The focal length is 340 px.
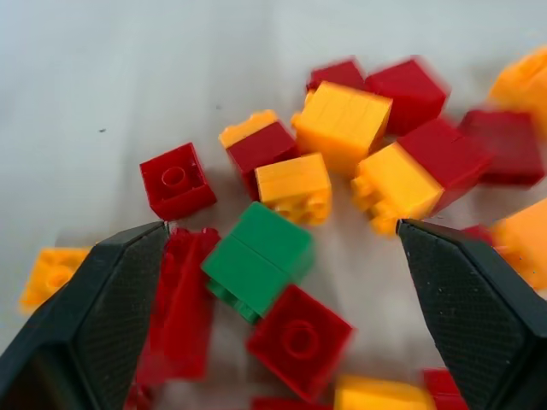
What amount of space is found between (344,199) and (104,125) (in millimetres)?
153

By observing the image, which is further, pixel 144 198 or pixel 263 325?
pixel 144 198

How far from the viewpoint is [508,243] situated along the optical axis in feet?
0.41

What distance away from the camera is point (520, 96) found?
160 millimetres

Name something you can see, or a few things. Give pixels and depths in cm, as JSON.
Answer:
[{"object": "green block", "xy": [259, 257], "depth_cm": 12.8}]

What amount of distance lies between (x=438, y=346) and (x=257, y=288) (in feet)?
0.20

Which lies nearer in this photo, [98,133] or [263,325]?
[263,325]

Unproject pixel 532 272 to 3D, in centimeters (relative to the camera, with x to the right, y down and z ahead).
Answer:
(9.5, 2.5, 12.0)

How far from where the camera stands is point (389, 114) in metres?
0.17

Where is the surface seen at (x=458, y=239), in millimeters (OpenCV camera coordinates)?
(44, 8, 78)

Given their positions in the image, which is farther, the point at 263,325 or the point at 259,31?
the point at 259,31

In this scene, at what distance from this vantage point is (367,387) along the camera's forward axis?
0.11 metres

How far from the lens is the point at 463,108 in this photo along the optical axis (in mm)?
177

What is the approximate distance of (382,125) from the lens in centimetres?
15.5

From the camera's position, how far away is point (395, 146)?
0.14 metres

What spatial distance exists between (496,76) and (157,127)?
19.4 cm

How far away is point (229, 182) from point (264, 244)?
0.06 metres

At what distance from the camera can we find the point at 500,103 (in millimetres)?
171
